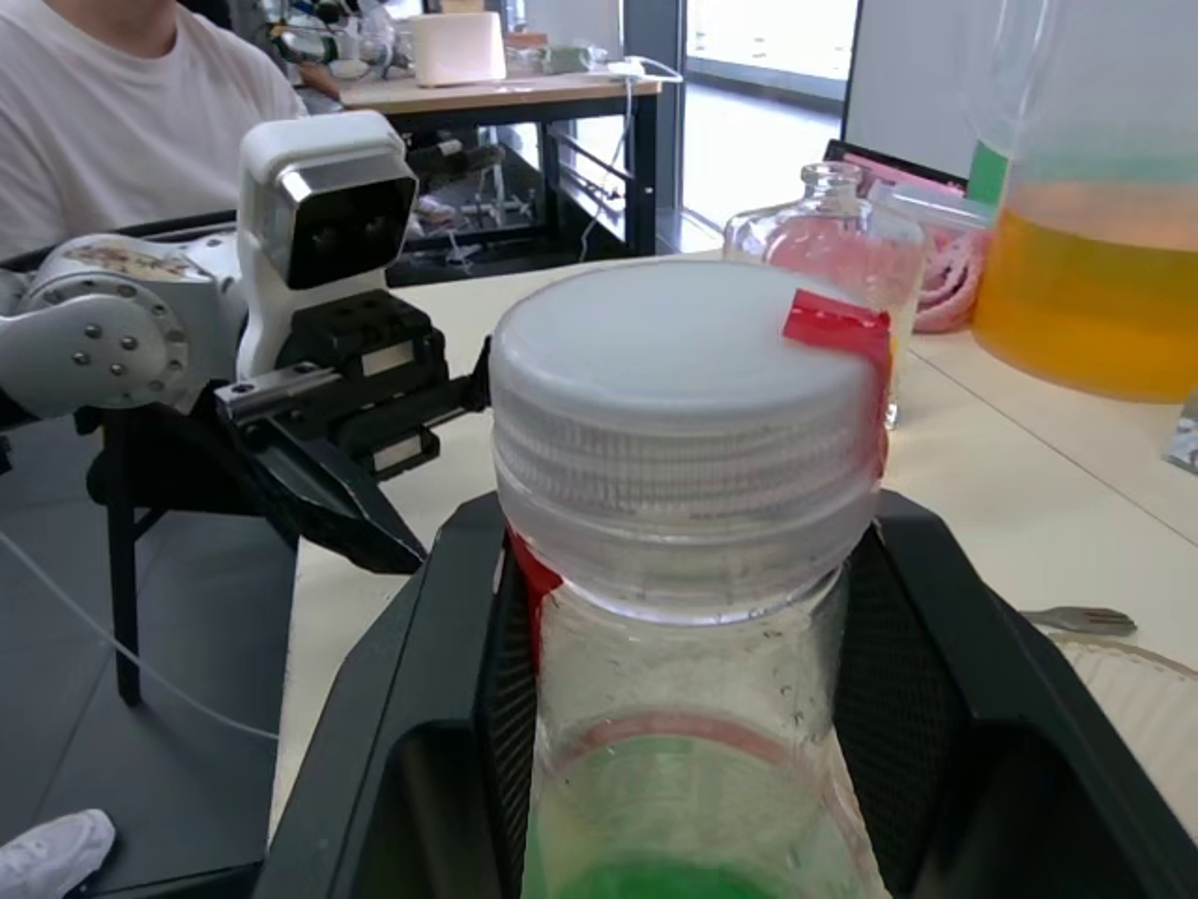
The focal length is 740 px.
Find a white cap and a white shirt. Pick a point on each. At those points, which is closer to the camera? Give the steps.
White cap: pixel (687, 450), depth ≈ 5.8 cm
White shirt: pixel (118, 139), depth ≈ 83.5 cm
Comparison: 5.8 < 83.5
Closer to the camera: white cap
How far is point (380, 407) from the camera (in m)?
0.24
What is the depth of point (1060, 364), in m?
0.46
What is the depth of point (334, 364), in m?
0.22
